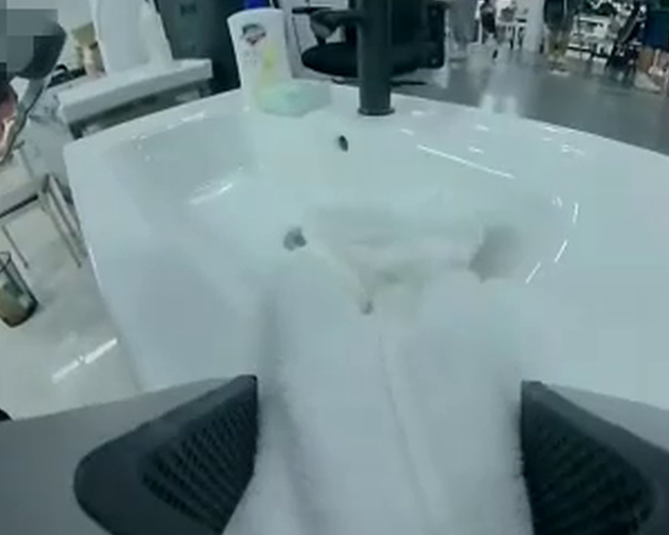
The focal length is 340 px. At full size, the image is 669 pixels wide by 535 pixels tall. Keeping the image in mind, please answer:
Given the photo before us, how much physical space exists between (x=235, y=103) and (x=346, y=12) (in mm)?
300

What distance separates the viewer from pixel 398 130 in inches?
13.30

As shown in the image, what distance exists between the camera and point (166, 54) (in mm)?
1040

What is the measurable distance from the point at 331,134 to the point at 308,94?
137 mm

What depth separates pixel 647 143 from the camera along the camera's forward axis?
1.324 meters

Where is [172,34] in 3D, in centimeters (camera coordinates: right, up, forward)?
(-78.9, 104.2, 128.6)

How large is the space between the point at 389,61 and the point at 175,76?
34.27 inches

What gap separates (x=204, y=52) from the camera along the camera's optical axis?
1.259 m

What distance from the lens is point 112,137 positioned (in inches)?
18.24

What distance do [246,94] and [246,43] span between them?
92 mm

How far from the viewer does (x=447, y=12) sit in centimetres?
106.2

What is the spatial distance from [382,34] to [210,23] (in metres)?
1.283

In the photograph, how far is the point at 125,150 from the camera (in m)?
0.403

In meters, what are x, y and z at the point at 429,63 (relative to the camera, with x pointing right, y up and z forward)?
(0.371, 0.829, 1.171)

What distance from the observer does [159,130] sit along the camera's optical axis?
0.458m

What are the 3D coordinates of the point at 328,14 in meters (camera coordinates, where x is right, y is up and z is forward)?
(-0.013, 0.252, 0.282)

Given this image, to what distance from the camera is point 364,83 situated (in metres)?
0.377
